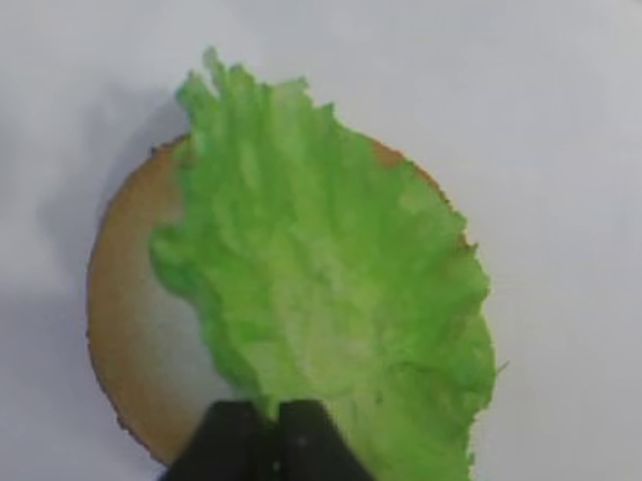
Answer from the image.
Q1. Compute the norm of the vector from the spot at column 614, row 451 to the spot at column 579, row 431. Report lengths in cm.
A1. 1.0 cm

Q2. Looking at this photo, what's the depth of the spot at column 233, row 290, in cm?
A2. 15.0 cm

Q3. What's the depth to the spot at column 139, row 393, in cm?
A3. 21.5 cm

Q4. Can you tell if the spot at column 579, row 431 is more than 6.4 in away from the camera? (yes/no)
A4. yes

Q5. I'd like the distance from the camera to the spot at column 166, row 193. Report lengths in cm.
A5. 21.1 cm

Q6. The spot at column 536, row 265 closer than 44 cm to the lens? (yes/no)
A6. yes

